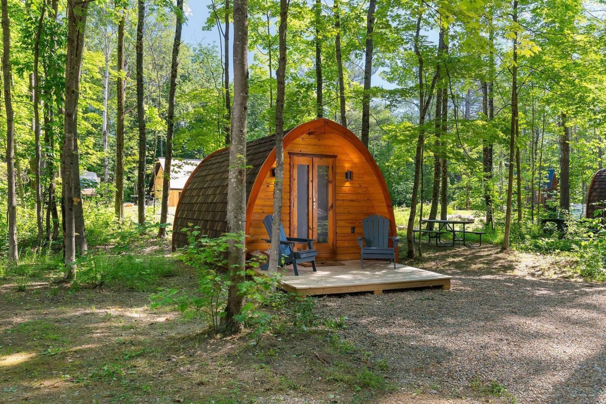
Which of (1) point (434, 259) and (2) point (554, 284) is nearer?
(2) point (554, 284)

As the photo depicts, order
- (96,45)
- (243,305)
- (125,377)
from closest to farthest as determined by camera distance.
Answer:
(125,377)
(243,305)
(96,45)

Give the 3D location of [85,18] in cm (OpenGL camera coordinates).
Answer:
(-328, 277, -609)

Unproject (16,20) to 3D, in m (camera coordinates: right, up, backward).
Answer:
(-5.11, 3.23, -7.18)

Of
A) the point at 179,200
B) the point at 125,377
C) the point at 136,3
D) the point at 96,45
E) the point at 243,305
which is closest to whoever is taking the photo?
the point at 125,377

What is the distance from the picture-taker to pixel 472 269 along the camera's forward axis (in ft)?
28.1

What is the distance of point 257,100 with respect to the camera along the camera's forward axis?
3269 cm

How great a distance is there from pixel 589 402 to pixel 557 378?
388mm

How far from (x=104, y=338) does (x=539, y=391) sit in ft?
11.9

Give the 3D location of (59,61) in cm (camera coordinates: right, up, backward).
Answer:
(-428, 247, -711)

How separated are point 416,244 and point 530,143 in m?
25.8

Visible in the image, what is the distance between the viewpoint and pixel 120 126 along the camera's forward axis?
11461 mm

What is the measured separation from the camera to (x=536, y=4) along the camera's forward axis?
10.2 metres

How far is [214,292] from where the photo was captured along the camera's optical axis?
340 cm

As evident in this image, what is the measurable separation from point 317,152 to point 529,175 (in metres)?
11.5

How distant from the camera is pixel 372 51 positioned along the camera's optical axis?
33.2 feet

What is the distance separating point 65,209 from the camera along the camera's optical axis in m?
5.52

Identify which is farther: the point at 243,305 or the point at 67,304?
the point at 67,304

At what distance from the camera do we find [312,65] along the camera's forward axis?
15.0 m

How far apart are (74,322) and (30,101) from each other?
754 centimetres

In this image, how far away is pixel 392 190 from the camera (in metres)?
25.4

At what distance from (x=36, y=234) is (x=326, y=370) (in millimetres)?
9024

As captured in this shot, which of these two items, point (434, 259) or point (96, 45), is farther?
point (96, 45)
